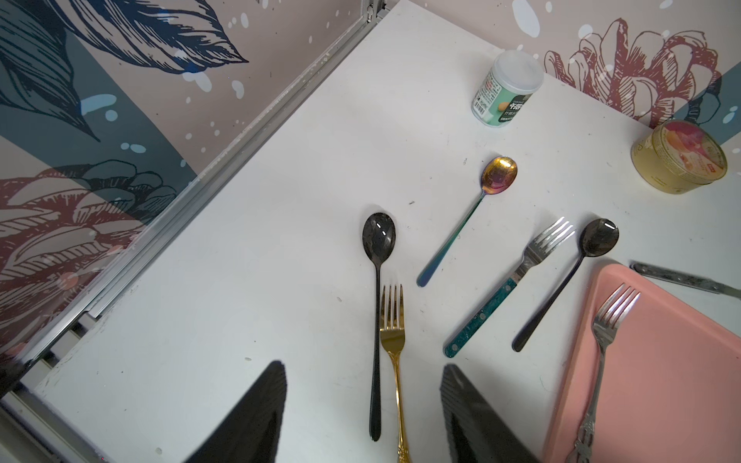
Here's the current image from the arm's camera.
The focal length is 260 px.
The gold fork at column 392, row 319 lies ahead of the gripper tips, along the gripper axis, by 0.146 m.
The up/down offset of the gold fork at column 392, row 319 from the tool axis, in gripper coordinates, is 0.123 m down.
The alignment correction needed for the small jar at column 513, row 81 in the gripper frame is 0.193 m to the right and 0.093 m up.
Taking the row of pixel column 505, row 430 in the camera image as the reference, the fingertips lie above it.
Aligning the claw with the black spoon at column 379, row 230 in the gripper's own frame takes 0.015 m to the right and 0.049 m down.
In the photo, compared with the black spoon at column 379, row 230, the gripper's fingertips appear lower.
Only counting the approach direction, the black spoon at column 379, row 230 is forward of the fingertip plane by 0.199 m.
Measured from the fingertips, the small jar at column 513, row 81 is 0.385 m away.
